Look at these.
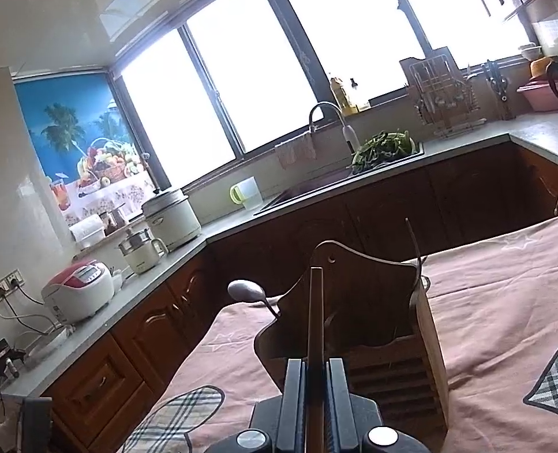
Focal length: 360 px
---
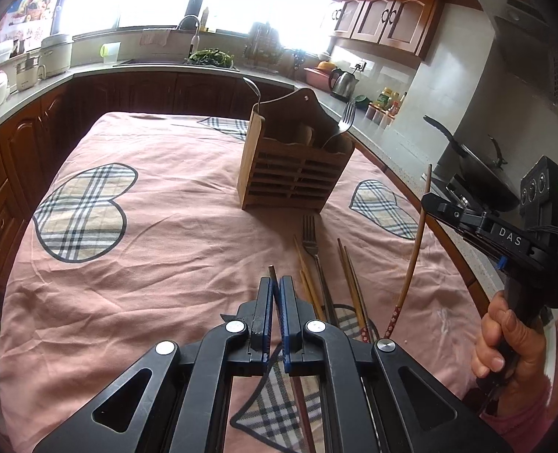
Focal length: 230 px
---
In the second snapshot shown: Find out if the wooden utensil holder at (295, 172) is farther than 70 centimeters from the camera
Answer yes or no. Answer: No.
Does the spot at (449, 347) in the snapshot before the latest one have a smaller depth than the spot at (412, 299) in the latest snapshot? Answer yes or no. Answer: No.
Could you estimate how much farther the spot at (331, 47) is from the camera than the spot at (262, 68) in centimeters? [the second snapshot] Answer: Roughly 22.4 centimeters.
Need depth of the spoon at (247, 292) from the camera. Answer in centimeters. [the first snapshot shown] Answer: Roughly 33.8 centimeters.
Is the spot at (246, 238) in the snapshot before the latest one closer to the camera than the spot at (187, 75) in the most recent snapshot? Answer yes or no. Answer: No.
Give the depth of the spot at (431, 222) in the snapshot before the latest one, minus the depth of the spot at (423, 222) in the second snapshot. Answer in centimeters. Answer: 112.7 centimeters.
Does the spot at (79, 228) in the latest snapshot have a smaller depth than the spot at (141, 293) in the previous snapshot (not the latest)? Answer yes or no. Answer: Yes.
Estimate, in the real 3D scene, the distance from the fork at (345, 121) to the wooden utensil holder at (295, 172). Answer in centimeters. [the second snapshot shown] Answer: Roughly 12.5 centimeters.
